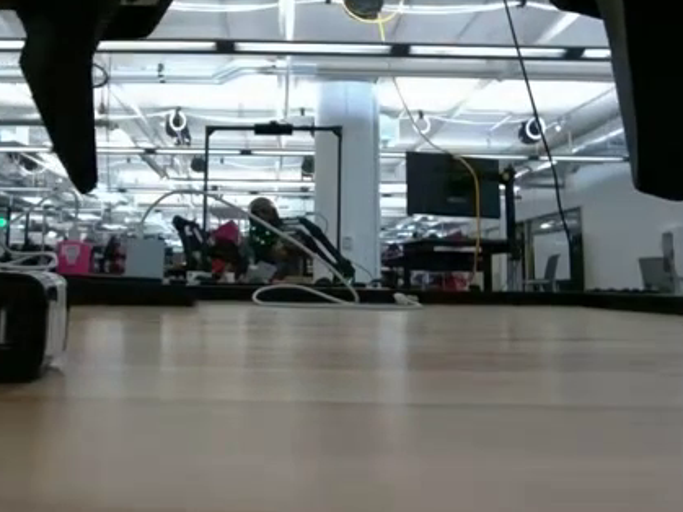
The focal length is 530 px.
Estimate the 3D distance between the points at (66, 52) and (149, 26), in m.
0.074
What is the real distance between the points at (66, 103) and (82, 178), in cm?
2.7
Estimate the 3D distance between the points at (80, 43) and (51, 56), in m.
0.012
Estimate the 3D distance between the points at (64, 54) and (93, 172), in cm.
4.3
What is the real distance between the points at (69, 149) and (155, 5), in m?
0.089
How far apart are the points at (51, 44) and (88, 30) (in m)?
0.014
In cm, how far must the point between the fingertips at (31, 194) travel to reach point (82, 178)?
2.0
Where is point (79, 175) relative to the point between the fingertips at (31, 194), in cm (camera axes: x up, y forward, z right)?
0.8, 1.5, 1.1
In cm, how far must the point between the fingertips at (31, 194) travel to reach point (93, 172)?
2.2
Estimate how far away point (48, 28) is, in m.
0.193
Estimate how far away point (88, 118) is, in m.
0.190
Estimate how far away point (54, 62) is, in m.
0.193
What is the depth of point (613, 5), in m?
0.192
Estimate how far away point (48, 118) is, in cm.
20.7
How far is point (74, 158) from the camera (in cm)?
19.3
